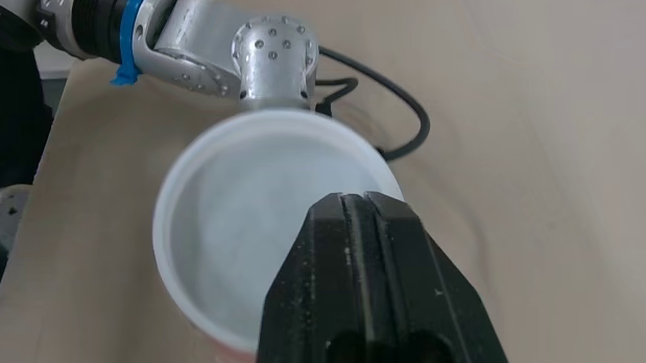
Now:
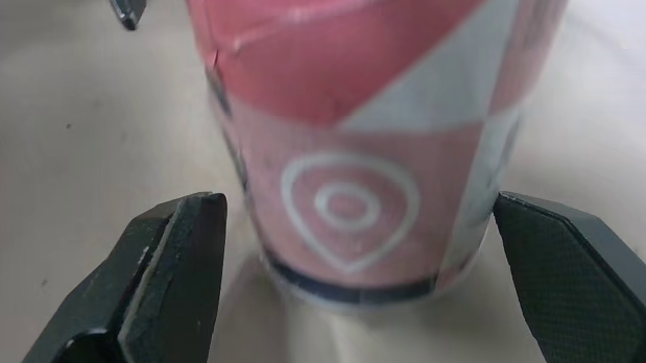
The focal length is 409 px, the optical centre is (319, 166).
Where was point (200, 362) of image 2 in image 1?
out of view
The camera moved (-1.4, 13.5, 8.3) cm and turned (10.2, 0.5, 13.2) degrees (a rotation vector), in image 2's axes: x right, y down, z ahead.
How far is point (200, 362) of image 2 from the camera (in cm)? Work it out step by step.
In image 1: out of view, so can't triangulate
Depth: about 7.4 cm
